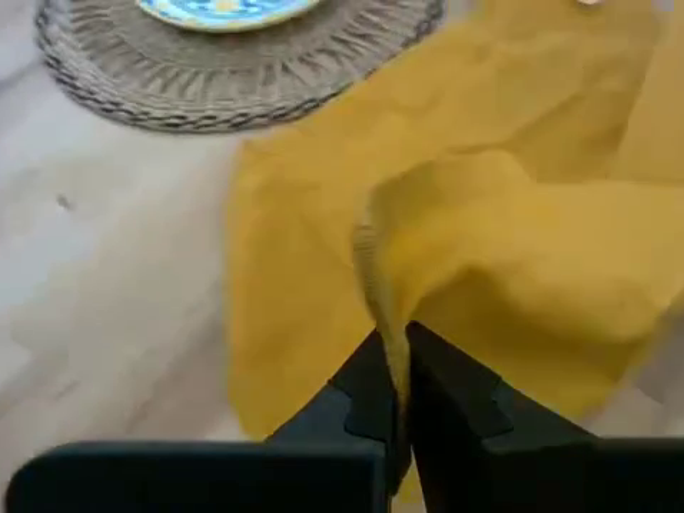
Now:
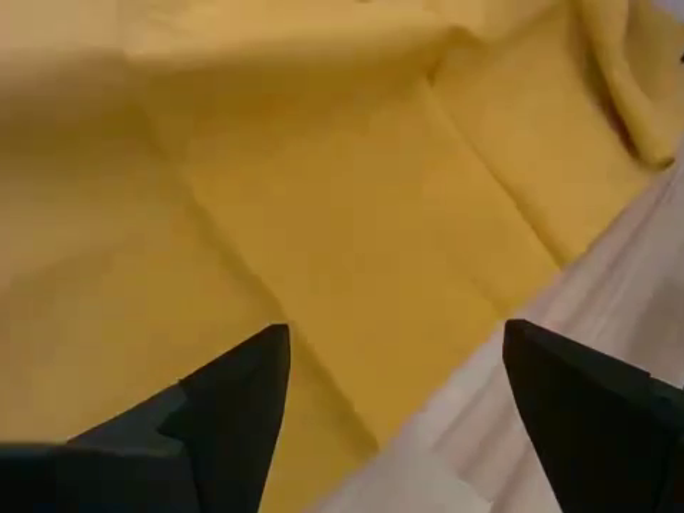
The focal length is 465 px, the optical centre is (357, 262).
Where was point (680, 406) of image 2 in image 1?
on the gripper
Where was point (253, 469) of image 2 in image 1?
on the gripper
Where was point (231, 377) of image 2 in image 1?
on the gripper
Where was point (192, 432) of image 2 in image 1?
on the gripper
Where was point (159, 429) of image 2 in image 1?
on the gripper
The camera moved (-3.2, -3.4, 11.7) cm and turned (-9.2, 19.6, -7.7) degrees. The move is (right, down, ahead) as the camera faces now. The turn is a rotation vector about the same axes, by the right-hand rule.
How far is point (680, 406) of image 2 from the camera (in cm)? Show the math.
Match in image 1: it moves with the camera, so can't triangulate
Depth by eye: about 6.5 cm
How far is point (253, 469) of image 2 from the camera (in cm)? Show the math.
Match in image 1: it moves with the camera, so can't triangulate
Depth by eye: about 8.0 cm
